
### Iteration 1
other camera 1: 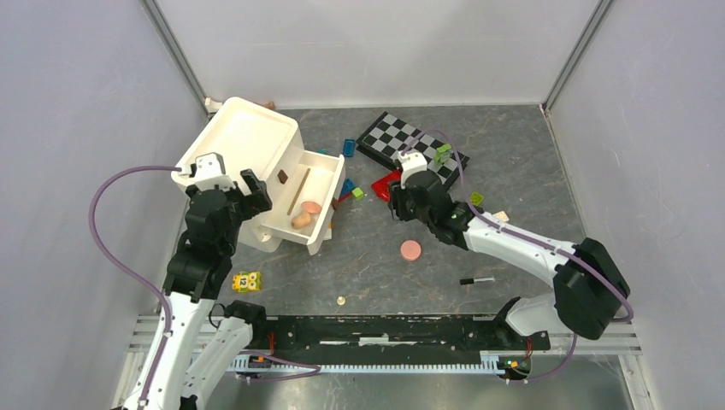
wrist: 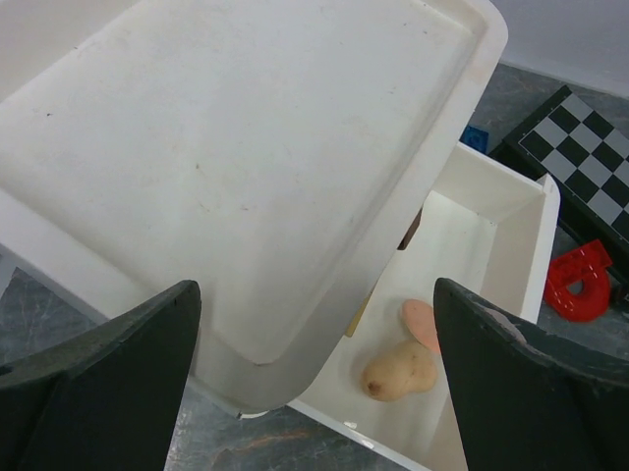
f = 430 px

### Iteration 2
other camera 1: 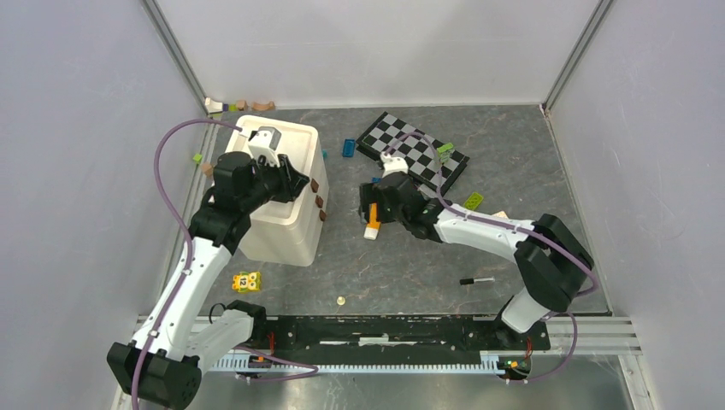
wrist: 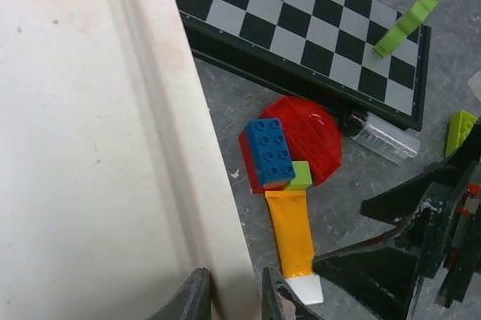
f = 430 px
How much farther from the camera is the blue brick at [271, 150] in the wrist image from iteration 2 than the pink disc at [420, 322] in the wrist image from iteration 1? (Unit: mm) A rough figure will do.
91 millimetres.
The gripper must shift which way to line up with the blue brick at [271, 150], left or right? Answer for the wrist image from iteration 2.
Right.
